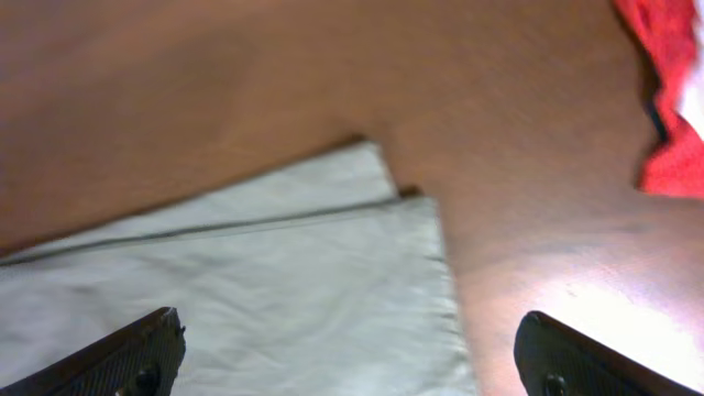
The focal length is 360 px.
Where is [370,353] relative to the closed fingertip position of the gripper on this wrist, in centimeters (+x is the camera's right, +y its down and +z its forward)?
(1.8, 9.8, 20.7)

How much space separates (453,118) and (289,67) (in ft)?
0.460

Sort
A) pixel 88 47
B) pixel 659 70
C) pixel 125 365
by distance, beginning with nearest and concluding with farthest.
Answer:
pixel 125 365
pixel 659 70
pixel 88 47

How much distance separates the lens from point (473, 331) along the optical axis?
0.958ft

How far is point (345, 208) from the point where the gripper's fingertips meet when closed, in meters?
0.204

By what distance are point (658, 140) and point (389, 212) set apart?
0.695 feet

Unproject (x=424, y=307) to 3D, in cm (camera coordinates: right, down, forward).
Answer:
(6.2, 9.2, 29.4)

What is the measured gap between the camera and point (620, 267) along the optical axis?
0.911ft

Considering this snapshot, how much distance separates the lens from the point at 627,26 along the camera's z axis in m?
0.268

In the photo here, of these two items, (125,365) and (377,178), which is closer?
(125,365)

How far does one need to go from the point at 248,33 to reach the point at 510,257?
28.4cm

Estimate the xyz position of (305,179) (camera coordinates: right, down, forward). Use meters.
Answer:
(-0.036, -0.014, 0.299)

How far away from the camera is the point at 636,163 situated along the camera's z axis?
27.3cm

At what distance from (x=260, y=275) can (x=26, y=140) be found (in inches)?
9.84

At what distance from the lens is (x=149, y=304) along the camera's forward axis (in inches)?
12.56

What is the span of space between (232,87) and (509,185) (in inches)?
9.53

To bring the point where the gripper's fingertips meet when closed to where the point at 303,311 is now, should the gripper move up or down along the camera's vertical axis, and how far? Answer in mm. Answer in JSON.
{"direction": "down", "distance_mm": 64}

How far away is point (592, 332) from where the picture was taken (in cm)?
28.2

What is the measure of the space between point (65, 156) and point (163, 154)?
3.77 inches

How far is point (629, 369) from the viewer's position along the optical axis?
0.205 ft

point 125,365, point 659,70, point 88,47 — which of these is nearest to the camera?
point 125,365

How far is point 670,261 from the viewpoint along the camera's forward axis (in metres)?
0.274

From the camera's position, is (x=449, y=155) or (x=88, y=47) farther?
(x=88, y=47)

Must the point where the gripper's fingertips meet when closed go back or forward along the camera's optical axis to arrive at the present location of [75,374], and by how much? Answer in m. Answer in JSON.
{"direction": "back", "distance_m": 0.035}

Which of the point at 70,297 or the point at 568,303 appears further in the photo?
the point at 70,297

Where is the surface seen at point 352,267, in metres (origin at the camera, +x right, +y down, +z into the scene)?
(0.003, 0.060, 0.299)

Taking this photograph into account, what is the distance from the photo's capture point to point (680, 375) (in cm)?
27.8
